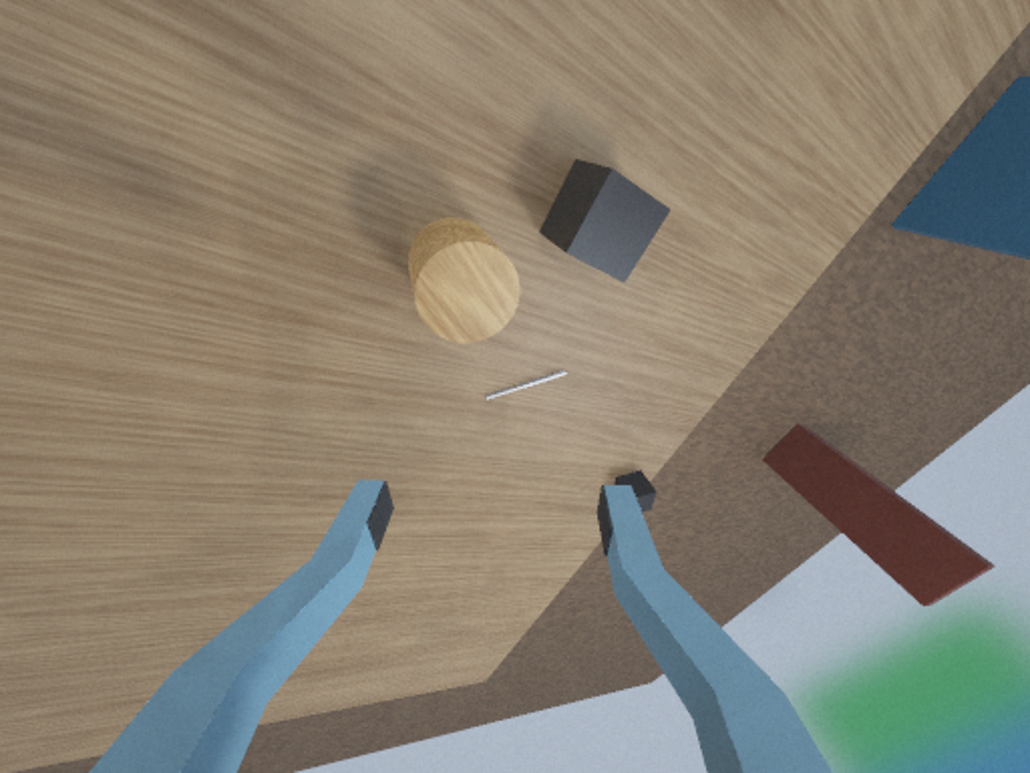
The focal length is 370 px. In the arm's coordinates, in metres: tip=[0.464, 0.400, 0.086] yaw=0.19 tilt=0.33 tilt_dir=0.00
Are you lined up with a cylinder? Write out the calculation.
Cylinder: pixel (461, 280)
Spot straight below the gripper: (442, 328)
Error right in the picture ~ 0.007 m
Error up in the picture ~ 0.043 m
Picture right, in the arm's axes = (cos(yaw), sin(yaw)) = (cos(0.19), sin(0.19)) = (0.982, 0.189)
Picture up, in the arm's axes = (-sin(yaw), cos(yaw)) = (-0.189, 0.982)
Move = error right * picture right + error up * picture up = 0.007 * (0.982, 0.189) + 0.043 * (-0.189, 0.982) = (-0.001, 0.044) m
Target = tip + move = (0.464, 0.400) + (-0.001, 0.044) = (0.463, 0.444) m
Distance to move = sqrt((-0.001)**2 + 0.044**2) = 0.044 m
Lined up (within 0.02 m)? 0.044 >= 0.02, so no
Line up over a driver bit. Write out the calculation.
Driver bit: pixel (526, 385)
Spot straight below the gripper: (442, 328)
Error right in the picture ~ 0.050 m
Error up in the picture ~ -0.049 m
Picture right, in the arm's axes = (cos(yaw), sin(yaw)) = (cos(0.19), sin(0.19)) = (0.982, 0.189)
Picture up, in the arm's axes = (-sin(yaw), cos(yaw)) = (-0.189, 0.982)
Move = error right * picture right + error up * picture up = 0.050 * (0.982, 0.189) + (-0.049) * (-0.189, 0.982) = (0.058, -0.039) m
Target = tip + move = (0.464, 0.400) + (0.058, -0.039) = (0.522, 0.361) m
Distance to move = sqrt(0.058**2 + (-0.039)**2) = 0.070 m
Lined up to begin with (within 0.02 m)? 0.070 >= 0.02, so no
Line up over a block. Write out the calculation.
Block: pixel (602, 218)
Spot straight below the gripper: (442, 328)
Error right in the picture ~ 0.073 m
Error up in the picture ~ 0.062 m
Picture right, in the arm's axes = (cos(yaw), sin(yaw)) = (cos(0.19), sin(0.19)) = (0.982, 0.189)
Picture up, in the arm's axes = (-sin(yaw), cos(yaw)) = (-0.189, 0.982)
Move = error right * picture right + error up * picture up = 0.073 * (0.982, 0.189) + 0.062 * (-0.189, 0.982) = (0.060, 0.075) m
Target = tip + move = (0.464, 0.400) + (0.060, 0.075) = (0.524, 0.475) m
Distance to move = sqrt(0.060**2 + 0.075**2) = 0.096 m
Lined up to begin with (within 0.02 m)? 0.096 >= 0.02, so no
